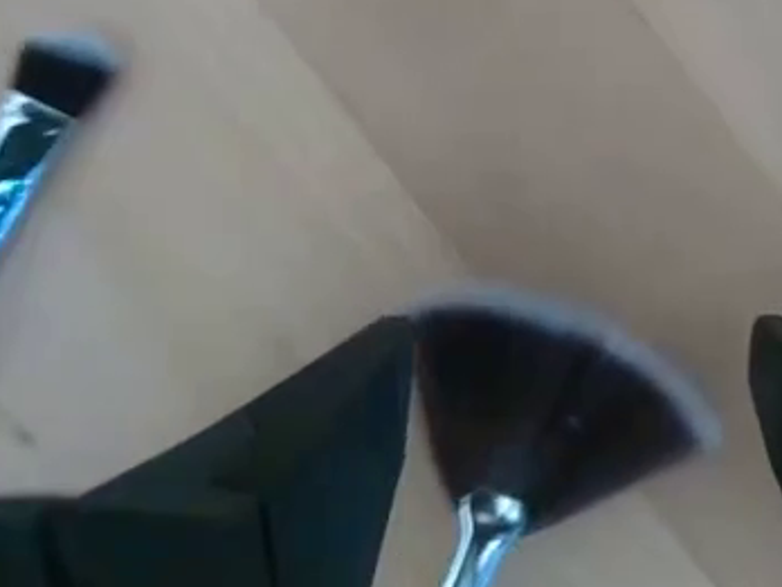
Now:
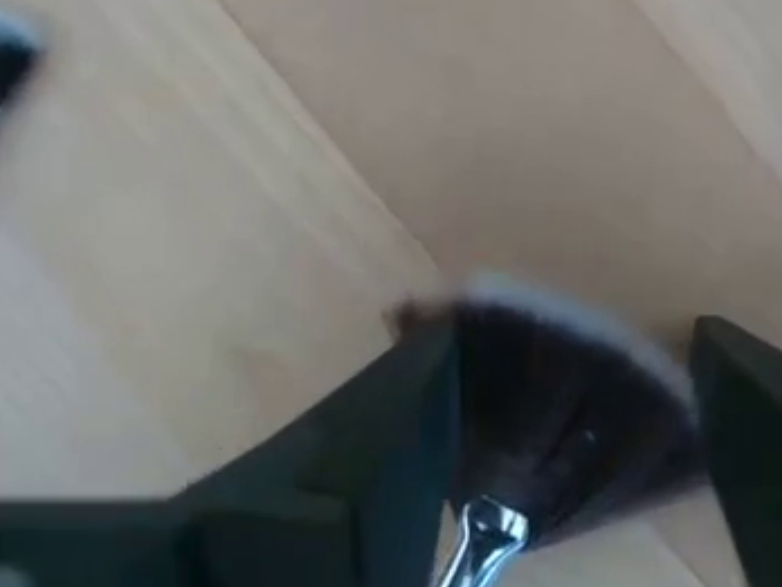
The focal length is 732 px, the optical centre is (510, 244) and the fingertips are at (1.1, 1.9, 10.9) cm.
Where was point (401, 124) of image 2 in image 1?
[439, 144]
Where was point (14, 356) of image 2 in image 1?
[75, 351]
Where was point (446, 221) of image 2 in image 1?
[478, 232]
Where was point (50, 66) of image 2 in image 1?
[125, 84]
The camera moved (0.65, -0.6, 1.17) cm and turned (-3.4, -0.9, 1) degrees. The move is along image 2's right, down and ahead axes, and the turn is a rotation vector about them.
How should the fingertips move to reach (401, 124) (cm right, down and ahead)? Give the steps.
Match in image 1: (439, 144)
Lens distortion: small
With the camera's turn undone = (439, 144) rotated by (3.4, 0.9, -1) degrees = (448, 101)
Disparity in x = 448 - 401 = 47 px
Pixels from centre = 448 - 510 = -62 px
Depth = (focal length * move right - pixels from centre * move ahead) / disparity = (732 * 0.65 - (-62) * 1.17) / 47 = (475.8 - (-72.54)) / 47 = 548.34 / 47 = 11.7 cm
Right of the camera = (x - centre x) * depth / focal length = (401 - 510) * 11.7 / 732 = -1.7 cm
Down from the camera = (y - centre y) * depth / focal length = (124 - 244) * 11.7 / 732 = -1.9 cm
Offset = (right, down, depth) - fingertips = (-1.7, -1.9, 11.7) - (1.1, 1.9, 10.9) = (-2.8, -3.8, 0.8) cm
Between the fingers? no
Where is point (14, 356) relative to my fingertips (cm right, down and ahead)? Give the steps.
Match in image 1: (75, 351)
Lens distortion: small
With the camera's turn undone = (75, 351) rotated by (3.4, 0.9, -1) degrees = (95, 314)
Disparity in x = 95 - 14 = 81 px
Pixels from centre = 95 - 510 = -415 px
Depth = (focal length * move right - pixels from centre * move ahead) / disparity = (732 * 0.65 - (-415) * 1.17) / 81 = (475.8 - (-485.55)) / 81 = 961.35 / 81 = 11.9 cm
Right of the camera: about -8.2 cm
Down from the camera: about 1.9 cm
Offset = (right, down, depth) - fingertips = (-8.2, 1.9, 11.9) - (1.1, 1.9, 10.9) = (-9.3, 0.0, 1.0) cm
Between the fingers? no
